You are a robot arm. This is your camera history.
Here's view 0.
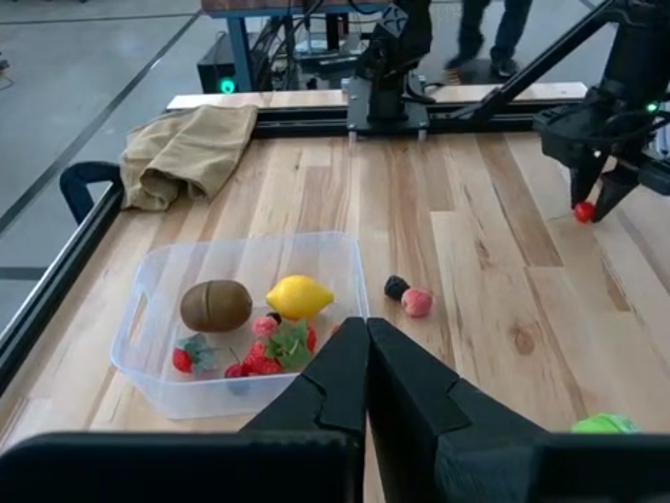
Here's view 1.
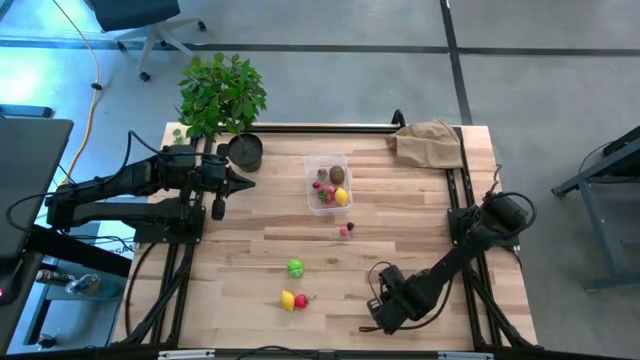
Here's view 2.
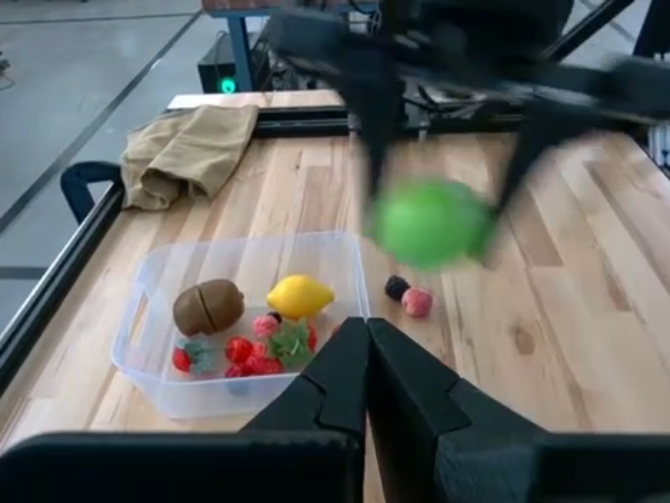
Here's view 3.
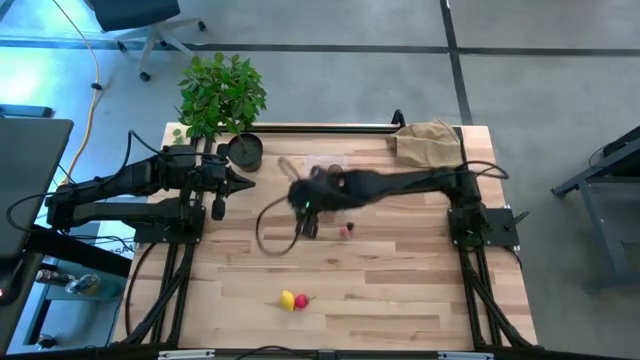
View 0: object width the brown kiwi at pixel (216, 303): 6.6 centimeters
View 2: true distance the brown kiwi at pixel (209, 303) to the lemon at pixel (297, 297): 8.2 centimeters
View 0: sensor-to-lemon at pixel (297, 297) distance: 42.8 centimeters
